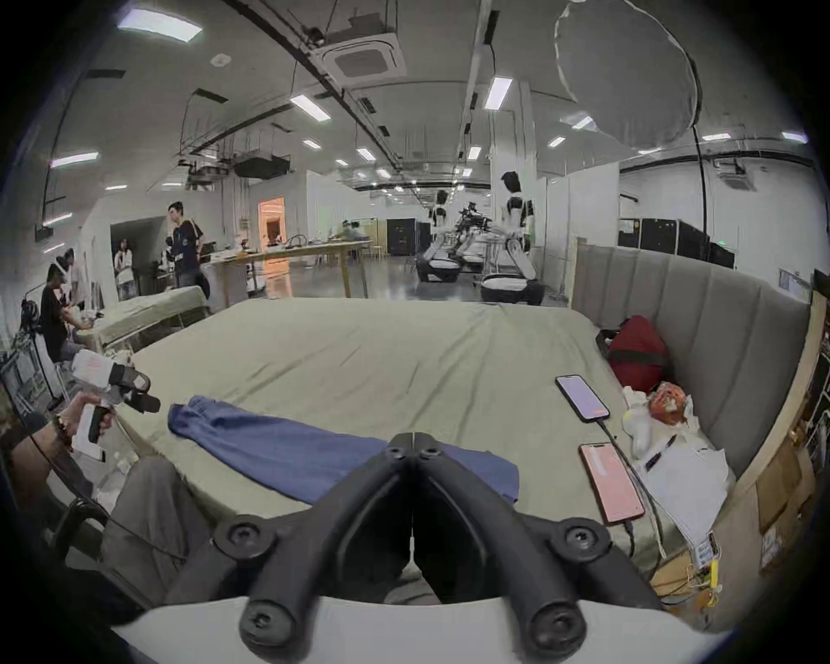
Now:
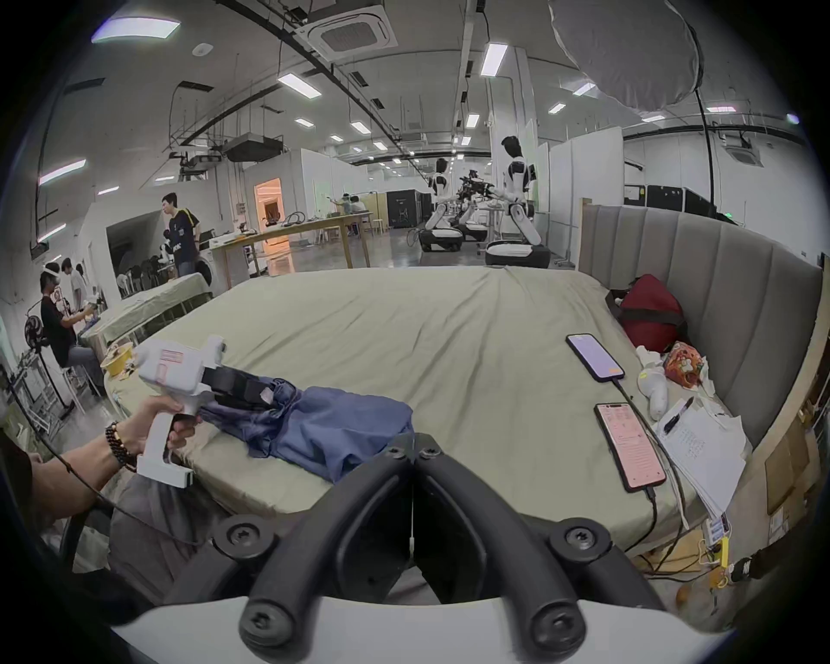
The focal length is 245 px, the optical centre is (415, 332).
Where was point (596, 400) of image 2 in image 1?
[581, 440]
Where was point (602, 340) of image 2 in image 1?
[590, 381]
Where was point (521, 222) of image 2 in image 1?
[517, 257]
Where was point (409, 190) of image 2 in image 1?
[409, 218]
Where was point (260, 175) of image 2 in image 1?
[265, 193]
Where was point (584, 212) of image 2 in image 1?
[578, 251]
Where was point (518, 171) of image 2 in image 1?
[517, 207]
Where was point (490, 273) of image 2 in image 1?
[485, 311]
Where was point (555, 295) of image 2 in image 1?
[547, 335]
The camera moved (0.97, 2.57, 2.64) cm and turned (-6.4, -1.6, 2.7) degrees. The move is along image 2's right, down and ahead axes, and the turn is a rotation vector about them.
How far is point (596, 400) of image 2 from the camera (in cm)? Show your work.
In image 1: (581, 440)
Lens distortion: too large to triangulate
Depth ≈ 33.5 cm
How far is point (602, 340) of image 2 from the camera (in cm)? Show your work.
In image 1: (590, 381)
Lens distortion: too large to triangulate
Depth ≈ 48.6 cm
